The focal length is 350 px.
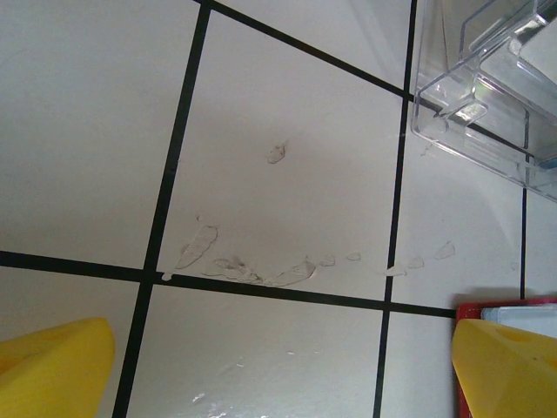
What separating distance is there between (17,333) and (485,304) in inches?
7.59

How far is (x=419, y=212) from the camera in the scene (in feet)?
0.53

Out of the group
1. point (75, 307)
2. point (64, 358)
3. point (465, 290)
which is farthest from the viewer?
point (465, 290)

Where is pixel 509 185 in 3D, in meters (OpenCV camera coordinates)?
(0.134, -0.015, 0.196)

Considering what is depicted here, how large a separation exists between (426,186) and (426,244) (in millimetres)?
28

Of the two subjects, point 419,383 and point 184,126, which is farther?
point 419,383

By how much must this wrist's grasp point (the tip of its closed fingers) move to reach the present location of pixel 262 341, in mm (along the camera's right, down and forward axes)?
(-7, 12, 29)

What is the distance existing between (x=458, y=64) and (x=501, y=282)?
117 mm

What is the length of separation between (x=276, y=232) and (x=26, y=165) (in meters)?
0.08

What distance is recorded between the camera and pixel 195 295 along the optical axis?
0.374 ft

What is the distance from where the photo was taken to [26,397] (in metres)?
0.06

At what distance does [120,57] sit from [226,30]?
4.0 cm

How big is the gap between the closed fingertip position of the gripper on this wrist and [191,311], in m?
0.04

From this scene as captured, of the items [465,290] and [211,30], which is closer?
[211,30]

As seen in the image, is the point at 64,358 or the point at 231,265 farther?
the point at 231,265

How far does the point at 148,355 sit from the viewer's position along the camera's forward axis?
0.11 meters

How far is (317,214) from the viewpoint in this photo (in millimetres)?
137

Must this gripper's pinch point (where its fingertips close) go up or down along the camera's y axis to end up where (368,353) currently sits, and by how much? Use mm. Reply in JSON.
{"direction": "down", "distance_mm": 25}

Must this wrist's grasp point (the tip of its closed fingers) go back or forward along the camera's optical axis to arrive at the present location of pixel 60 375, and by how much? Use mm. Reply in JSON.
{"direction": "back", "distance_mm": 21}

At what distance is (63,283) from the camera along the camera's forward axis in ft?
0.32

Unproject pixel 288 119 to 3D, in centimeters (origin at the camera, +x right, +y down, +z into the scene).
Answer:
(0.5, -3.6, 13.6)

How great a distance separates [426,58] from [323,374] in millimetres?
158

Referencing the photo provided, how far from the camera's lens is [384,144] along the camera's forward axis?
0.16 m

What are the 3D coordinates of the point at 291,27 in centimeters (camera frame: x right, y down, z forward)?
(0.6, -7.5, 14.0)

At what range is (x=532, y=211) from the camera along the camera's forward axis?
0.20 m

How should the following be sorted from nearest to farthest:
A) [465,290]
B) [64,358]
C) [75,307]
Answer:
1. [64,358]
2. [75,307]
3. [465,290]

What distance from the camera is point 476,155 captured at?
0.18 metres
